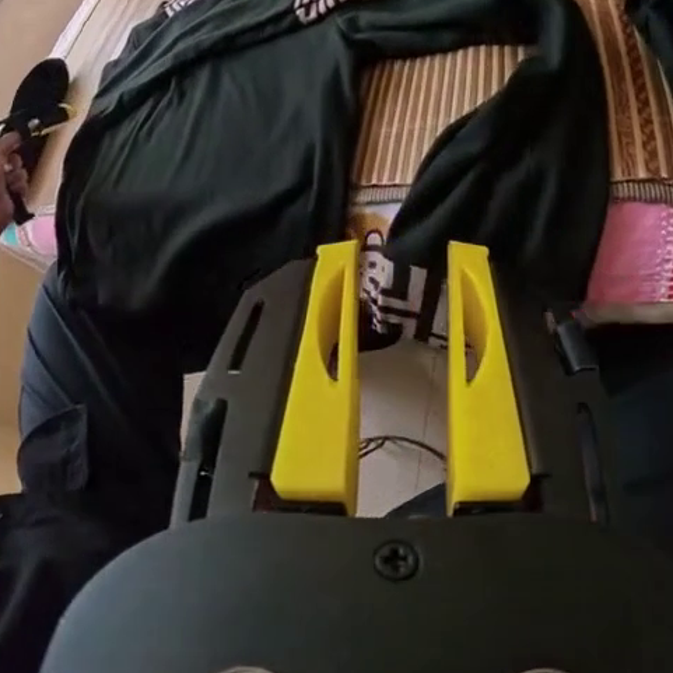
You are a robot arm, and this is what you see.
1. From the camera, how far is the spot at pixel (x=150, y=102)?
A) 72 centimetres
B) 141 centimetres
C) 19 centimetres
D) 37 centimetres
D) 37 centimetres
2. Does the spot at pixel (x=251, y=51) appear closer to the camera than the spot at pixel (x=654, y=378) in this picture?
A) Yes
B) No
B) No
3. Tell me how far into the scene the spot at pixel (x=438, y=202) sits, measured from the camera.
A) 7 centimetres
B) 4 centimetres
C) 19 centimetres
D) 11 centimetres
C) 19 centimetres
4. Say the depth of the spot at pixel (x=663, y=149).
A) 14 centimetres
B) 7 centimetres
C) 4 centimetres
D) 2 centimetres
A) 14 centimetres
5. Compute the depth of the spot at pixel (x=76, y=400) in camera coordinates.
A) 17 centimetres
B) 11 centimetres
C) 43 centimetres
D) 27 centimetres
C) 43 centimetres
